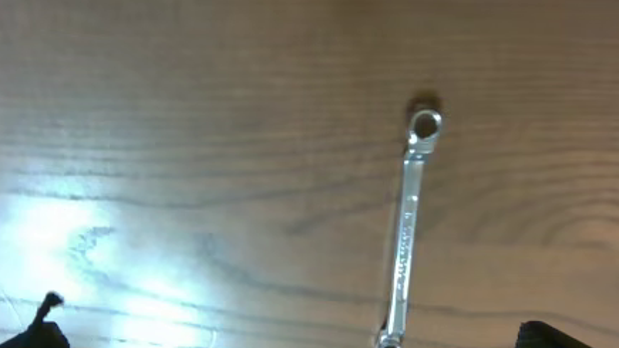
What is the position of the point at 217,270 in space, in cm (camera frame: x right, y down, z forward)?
(-5.5, 5.8, 27.1)

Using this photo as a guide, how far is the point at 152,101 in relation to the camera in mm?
238

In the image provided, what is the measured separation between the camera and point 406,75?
9.97 inches

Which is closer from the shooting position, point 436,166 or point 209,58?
point 209,58

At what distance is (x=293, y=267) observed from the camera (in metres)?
0.277

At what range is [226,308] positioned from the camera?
27.9 centimetres

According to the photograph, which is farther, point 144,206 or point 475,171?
point 475,171

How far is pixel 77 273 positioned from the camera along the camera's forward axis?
10.22 inches

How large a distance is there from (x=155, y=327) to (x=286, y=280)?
8.6 cm

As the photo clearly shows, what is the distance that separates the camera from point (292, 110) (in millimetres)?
250

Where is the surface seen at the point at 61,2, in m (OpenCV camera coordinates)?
(-0.120, -0.083, 0.219)

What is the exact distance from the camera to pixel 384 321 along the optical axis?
29.7cm

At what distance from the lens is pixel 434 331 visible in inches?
12.00

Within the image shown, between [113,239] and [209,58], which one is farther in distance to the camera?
[113,239]

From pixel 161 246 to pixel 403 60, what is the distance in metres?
0.170

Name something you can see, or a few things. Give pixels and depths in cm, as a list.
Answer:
- small silver wrench (406, 236): 27.7 cm

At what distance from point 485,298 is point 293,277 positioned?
0.128 metres

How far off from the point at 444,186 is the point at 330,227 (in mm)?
71
